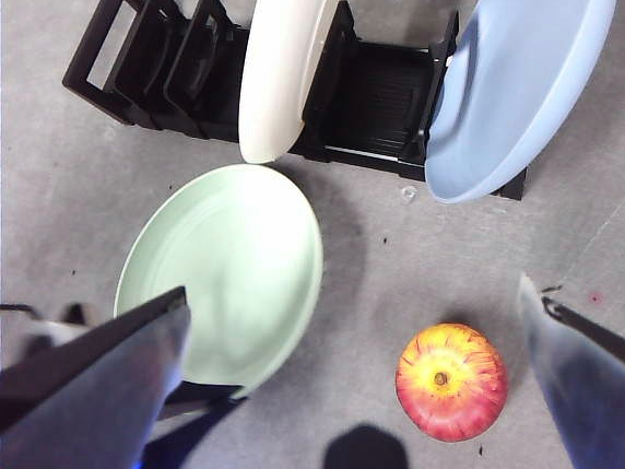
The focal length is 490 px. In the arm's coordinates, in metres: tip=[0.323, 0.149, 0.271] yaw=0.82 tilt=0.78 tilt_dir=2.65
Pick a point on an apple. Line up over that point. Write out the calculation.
Apple: at (450, 383)
Spot straight below the gripper: (428, 357)
Error right in the image ≈ 0.013 m
Error up in the image ≈ -0.015 m
Image right, in the arm's axes = (cos(yaw), sin(yaw)) = (cos(0.82), sin(0.82)) = (0.682, 0.731)
Image up, in the arm's axes = (-sin(yaw), cos(yaw)) = (-0.731, 0.682)
Move = error right × image right + error up × image up = 0.013 × (0.682, 0.731) + (-0.015) × (-0.731, 0.682) = (0.020, -0.001) m
Goal = tip + move = (0.323, 0.149) + (0.020, -0.001) = (0.343, 0.148) m
Distance to move = √(0.020² + (-0.001)²) = 0.02002 m
Already lined up (within 0.02 m)? 0.02002 ≥ 0.02, so no
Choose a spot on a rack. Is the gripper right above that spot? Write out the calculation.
Rack: at (372, 88)
Spot straight below the gripper: (428, 357)
Error right in the image ≈ -0.044 m
Error up in the image ≈ 0.234 m
Image right, in the arm's axes = (cos(yaw), sin(yaw)) = (cos(0.82), sin(0.82)) = (0.682, 0.731)
Image up, in the arm's axes = (-sin(yaw), cos(yaw)) = (-0.731, 0.682)
Move = error right × image right + error up × image up = -0.044 × (0.682, 0.731) + 0.234 × (-0.731, 0.682) = (-0.201, 0.127) m
Goal = tip + move = (0.323, 0.149) + (-0.201, 0.127) = (0.122, 0.276) m
Distance to move = √((-0.201)² + 0.127²) = 0.238 m
Lined up (within 0.02 m)? 0.238 ≥ 0.02, so no
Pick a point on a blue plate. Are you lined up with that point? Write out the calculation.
Blue plate: at (525, 66)
Spot straight below the gripper: (428, 357)
Error right in the image ≈ 0.072 m
Error up in the image ≈ 0.173 m
Image right, in the arm's axes = (cos(yaw), sin(yaw)) = (cos(0.82), sin(0.82)) = (0.682, 0.731)
Image up, in the arm's axes = (-sin(yaw), cos(yaw)) = (-0.731, 0.682)
Move = error right × image right + error up × image up = 0.072 × (0.682, 0.731) + 0.173 × (-0.731, 0.682) = (-0.077, 0.171) m
Goal = tip + move = (0.323, 0.149) + (-0.077, 0.171) = (0.246, 0.320) m
Distance to move = √((-0.077)² + 0.171²) = 0.188 m
Lined up (within 0.02 m)? 0.188 ≥ 0.02, so no
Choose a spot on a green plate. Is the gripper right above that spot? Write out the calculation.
Green plate: at (224, 266)
Spot straight below the gripper: (428, 357)
Error right in the image ≈ -0.178 m
Error up in the image ≈ 0.081 m
Image right, in the arm's axes = (cos(yaw), sin(yaw)) = (cos(0.82), sin(0.82)) = (0.682, 0.731)
Image up, in the arm's axes = (-sin(yaw), cos(yaw)) = (-0.731, 0.682)
Move = error right × image right + error up × image up = -0.178 × (0.682, 0.731) + 0.081 × (-0.731, 0.682) = (-0.181, -0.075) m
Goal = tip + move = (0.323, 0.149) + (-0.181, -0.075) = (0.142, 0.074) m
Distance to move = √((-0.181)² + (-0.075)²) = 0.196 m
Lined up (within 0.02 m)? 0.196 ≥ 0.02, so no
